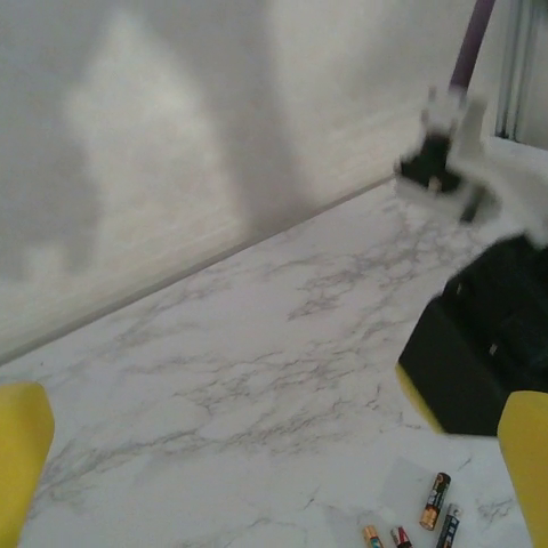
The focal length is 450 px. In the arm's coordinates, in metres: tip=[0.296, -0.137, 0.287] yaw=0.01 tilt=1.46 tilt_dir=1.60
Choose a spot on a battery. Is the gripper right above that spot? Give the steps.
Battery: pixel (428, 518)
Spot straight below the gripper: below the picture
Error right in the picture ≈ 0.064 m
Error up in the picture ≈ 0.096 m
Picture right, in the arm's axes = (cos(yaw), sin(yaw)) = (cos(0.01), sin(0.01)) = (1.000, 0.010)
Picture up, in the arm's axes = (-sin(yaw), cos(yaw)) = (-0.010, 1.000)
Move = error right * picture right + error up * picture up = 0.064 * (1.000, 0.010) + 0.096 * (-0.010, 1.000) = (0.063, 0.097) m
Goal = tip + move = (0.296, -0.137) + (0.063, 0.097) = (0.359, -0.040) m
Length of the move = sqrt(0.063^2 + 0.097^2) = 0.116 m
Lined up (within 0.02 m)? 0.116 >= 0.02, so no
